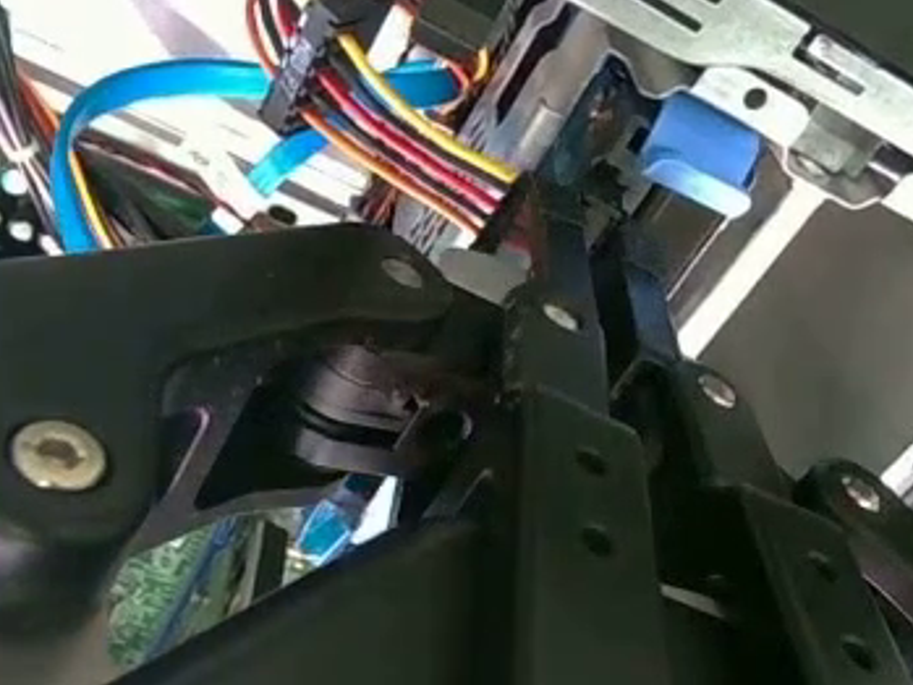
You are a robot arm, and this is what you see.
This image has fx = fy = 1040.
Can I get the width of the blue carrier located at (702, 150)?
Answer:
From the image, the width of the blue carrier located at (702, 150) is estimated at 16 millimeters.
